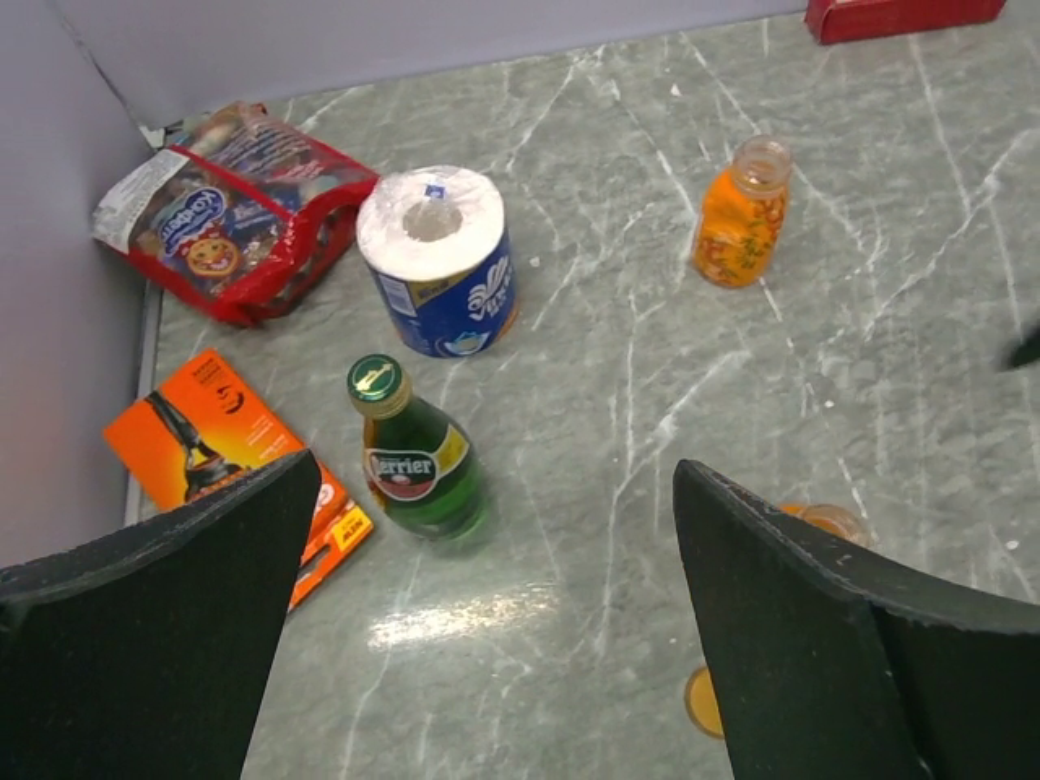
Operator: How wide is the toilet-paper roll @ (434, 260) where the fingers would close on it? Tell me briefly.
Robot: 3.8 inches or so.
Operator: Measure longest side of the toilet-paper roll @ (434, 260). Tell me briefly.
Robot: It's 5.6 inches long.
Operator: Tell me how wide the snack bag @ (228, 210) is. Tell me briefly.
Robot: Looks like 7.4 inches.
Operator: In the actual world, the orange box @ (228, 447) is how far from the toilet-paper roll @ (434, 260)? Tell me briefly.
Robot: That's roughly 8.0 inches.
